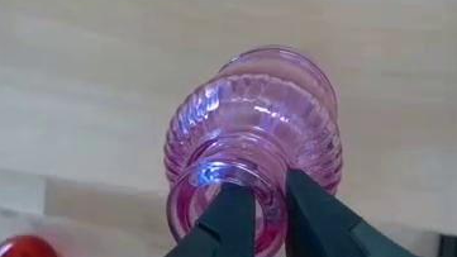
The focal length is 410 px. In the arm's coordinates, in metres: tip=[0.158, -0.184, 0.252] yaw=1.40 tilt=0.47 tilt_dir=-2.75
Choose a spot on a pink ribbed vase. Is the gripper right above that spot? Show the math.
Pink ribbed vase: at (251, 138)
Where the gripper would land: (268, 190)
Offset right in the picture ~ -0.005 m
Offset up in the picture ~ 0.013 m
Picture right, in the arm's axes = (cos(yaw), sin(yaw)) = (cos(1.40), sin(1.40)) = (0.170, 0.985)
Picture up, in the arm's axes = (-sin(yaw), cos(yaw)) = (-0.985, 0.170)
Move = offset right * picture right + offset up * picture up = -0.005 * (0.170, 0.985) + 0.013 * (-0.985, 0.170) = (-0.014, -0.003) m
Target = tip + move = (0.158, -0.184) + (-0.014, -0.003) = (0.144, -0.187) m
Distance to move = sqrt((-0.014)**2 + (-0.003)**2) = 0.014 m
Lined up (within 0.02 m)? 0.014 < 0.02, so yes
